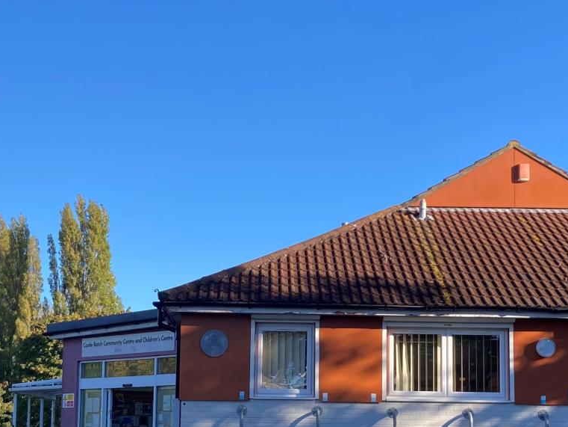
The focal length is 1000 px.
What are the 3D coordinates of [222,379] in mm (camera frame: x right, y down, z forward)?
(-939, 2545, 15294)

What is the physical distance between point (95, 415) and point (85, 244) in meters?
29.3

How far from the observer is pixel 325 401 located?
15330 millimetres

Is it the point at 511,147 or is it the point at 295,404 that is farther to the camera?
the point at 511,147

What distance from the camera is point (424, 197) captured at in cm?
1913

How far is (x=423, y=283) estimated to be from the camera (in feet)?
52.6

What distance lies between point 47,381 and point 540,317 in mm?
14952

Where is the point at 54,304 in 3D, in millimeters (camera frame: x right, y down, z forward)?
(-11994, 4776, 51709)

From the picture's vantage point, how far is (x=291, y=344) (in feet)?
51.2

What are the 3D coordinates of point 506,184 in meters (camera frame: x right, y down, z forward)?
(4.20, -0.54, 19.35)

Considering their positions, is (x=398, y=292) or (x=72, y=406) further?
(x=72, y=406)

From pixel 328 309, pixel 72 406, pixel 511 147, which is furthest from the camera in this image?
pixel 72 406

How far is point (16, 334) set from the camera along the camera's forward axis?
168ft

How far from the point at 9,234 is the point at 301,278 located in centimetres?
4071

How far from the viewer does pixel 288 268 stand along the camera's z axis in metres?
16.5

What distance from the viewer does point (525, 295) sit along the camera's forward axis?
1569cm

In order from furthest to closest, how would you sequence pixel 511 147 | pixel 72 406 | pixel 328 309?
pixel 72 406, pixel 511 147, pixel 328 309

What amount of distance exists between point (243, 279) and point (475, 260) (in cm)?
398

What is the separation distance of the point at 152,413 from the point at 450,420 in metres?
9.15

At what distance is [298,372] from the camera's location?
611 inches

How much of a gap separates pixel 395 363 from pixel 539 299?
239 cm

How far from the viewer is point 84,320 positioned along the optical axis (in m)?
23.7

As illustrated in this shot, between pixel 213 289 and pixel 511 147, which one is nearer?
pixel 213 289
